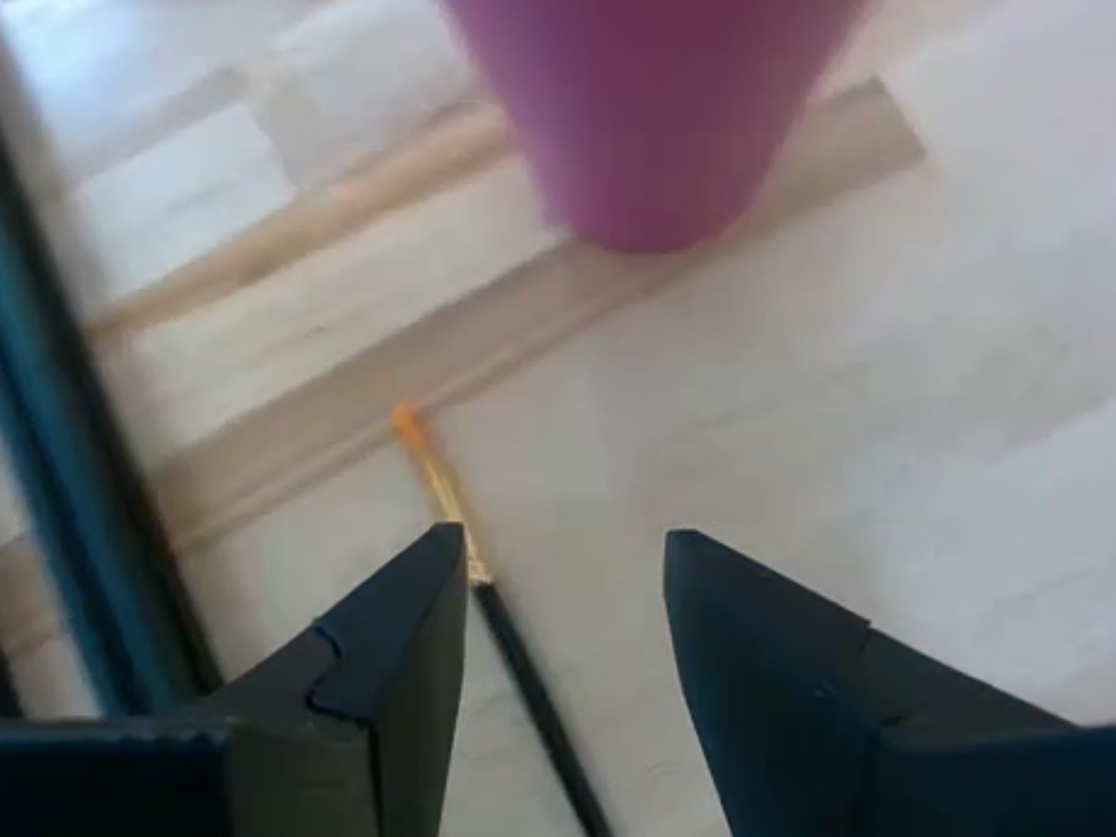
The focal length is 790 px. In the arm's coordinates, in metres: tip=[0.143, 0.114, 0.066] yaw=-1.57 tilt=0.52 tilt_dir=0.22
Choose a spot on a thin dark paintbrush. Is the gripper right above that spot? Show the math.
Thin dark paintbrush: pixel (484, 593)
Going straight down, the gripper lands at: (578, 556)
Error right in the picture ≈ -0.021 m
Error up in the picture ≈ -0.008 m
Picture right, in the arm's axes = (cos(yaw), sin(yaw)) = (cos(-1.57), sin(-1.57)) = (0.001, -1.000)
Picture up, in the arm's axes = (-sin(yaw), cos(yaw)) = (1.000, 0.001)
Move = error right * picture right + error up * picture up = -0.021 * (0.001, -1.000) + (-0.008) * (1.000, 0.001) = (-0.008, 0.021) m
Goal = tip + move = (0.143, 0.114) + (-0.008, 0.021) = (0.135, 0.135) m
Distance to move = sqrt((-0.008)^2 + 0.021^2) = 0.022 m
Lined up (within 0.02 m)? 0.022 >= 0.02, so no
